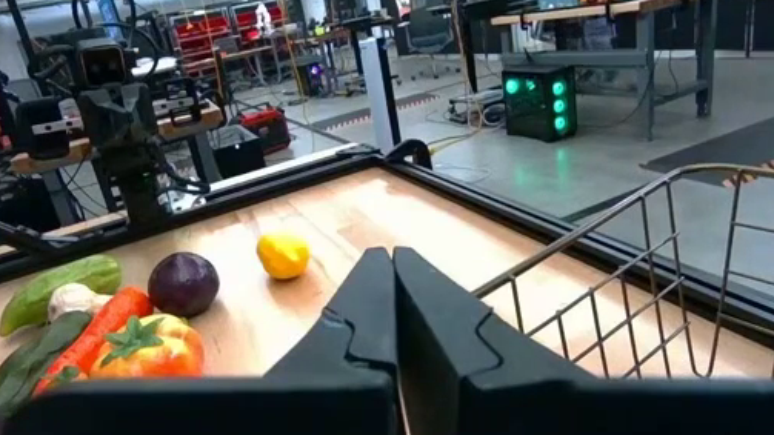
**Question:** Tell me whether the jaws would still fall short of the dark purple round fruit seen at (185,283) once pushed 500 mm along their axis. (Y/N)
**Answer:** N.

**Question:** The yellow lemon seen at (283,251): nearer than 700 mm to the end effector's fingertips? (Y/N)
**Answer:** Y.

**Question:** How far in front of the end effector tip, along its axis, is the orange carrot seen at (106,320)?
**Answer:** 287 mm.

